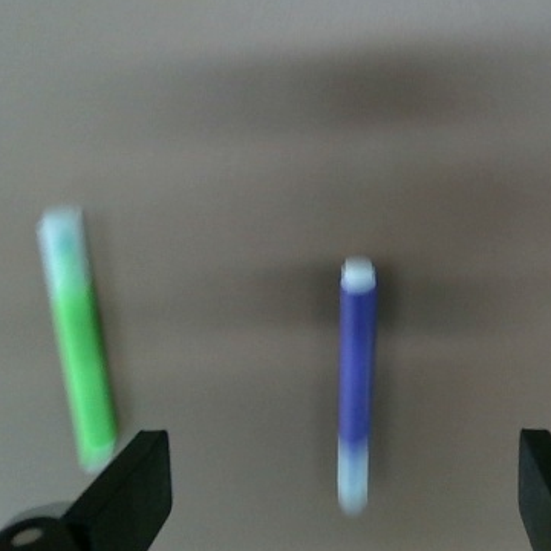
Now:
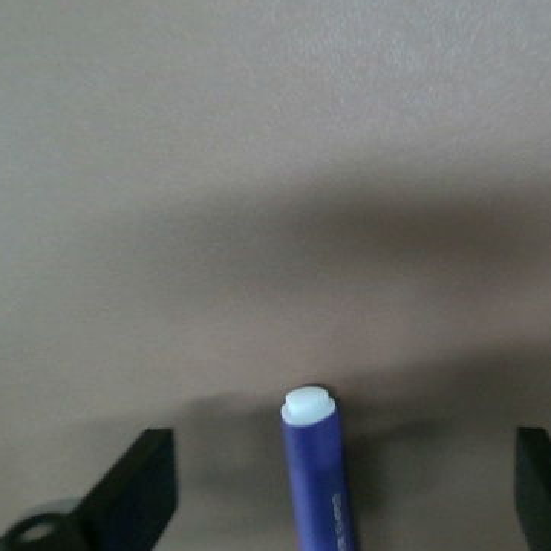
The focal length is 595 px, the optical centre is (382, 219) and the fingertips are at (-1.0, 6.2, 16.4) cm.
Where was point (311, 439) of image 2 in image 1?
[359, 305]
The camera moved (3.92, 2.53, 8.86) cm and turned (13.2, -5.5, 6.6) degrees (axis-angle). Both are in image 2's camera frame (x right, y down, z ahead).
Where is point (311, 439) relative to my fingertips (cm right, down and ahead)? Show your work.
Same point in image 1: (359, 305)
Lens distortion: small
Corrected for the turn = (359, 305) rotated by (-13.2, 5.5, -6.6) degrees = (436, 451)
Disparity in x = 436 - 311 = 125 px
Pixels from centre = 436 - 382 = 54 px
Depth = (focal length · move right - pixels from centre · move ahead) / disparity = (595 · 3.92 - 54 · 8.86) / 125 = (2332.4 - 478.44) / 125 = 1853.96 / 125 = 14.8 cm
Right of the camera = (x - centre x) · depth / focal length = (311 - 382) · 14.8 / 595 = -1.8 cm
Down from the camera = (y - centre y) · depth / focal length = (439 - 219) · 14.8 / 595 = 5.5 cm
From the fingertips = (right, down, depth) - fingertips = (-1.8, 5.5, 14.8) - (-1.0, 6.2, 16.4) = (-0.8, -0.7, -1.6) cm
Between the fingers? yes
